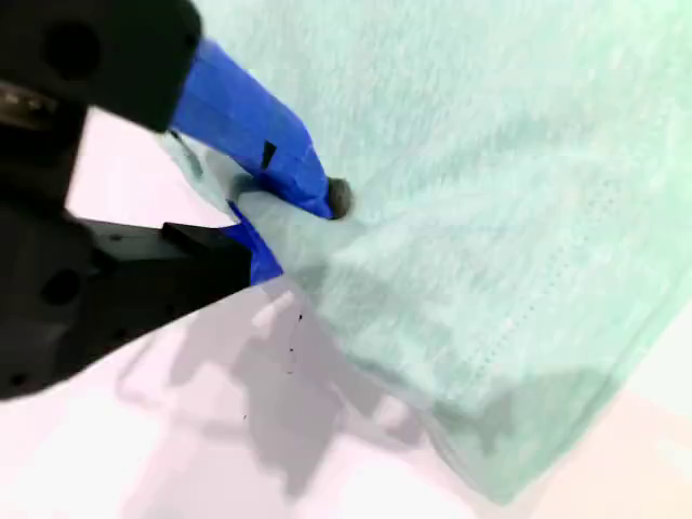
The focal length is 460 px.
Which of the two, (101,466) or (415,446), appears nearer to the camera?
(415,446)

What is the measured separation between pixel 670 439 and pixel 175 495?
94 millimetres

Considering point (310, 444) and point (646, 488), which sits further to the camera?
point (310, 444)

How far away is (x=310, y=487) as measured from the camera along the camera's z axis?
87 mm

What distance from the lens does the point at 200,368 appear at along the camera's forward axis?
10.6 cm

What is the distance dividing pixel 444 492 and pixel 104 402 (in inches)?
3.42

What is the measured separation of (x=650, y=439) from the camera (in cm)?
6.6

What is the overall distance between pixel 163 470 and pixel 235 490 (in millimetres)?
20

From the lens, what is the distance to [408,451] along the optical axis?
0.080m

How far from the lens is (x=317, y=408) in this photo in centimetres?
9.0

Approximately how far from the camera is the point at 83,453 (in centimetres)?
11.6

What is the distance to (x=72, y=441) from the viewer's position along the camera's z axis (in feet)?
0.387

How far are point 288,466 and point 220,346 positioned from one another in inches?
1.25

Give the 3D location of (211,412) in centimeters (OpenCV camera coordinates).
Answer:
(-3.4, 3.9, 10.2)

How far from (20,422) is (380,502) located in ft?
0.353

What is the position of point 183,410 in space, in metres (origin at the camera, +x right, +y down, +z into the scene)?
(-0.041, 0.039, 0.105)

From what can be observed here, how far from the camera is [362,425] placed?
0.279 feet

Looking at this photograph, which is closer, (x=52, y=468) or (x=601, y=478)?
(x=601, y=478)

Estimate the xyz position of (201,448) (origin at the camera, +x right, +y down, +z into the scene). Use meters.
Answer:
(-0.036, 0.046, 0.101)

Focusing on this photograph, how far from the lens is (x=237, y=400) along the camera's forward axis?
99 mm
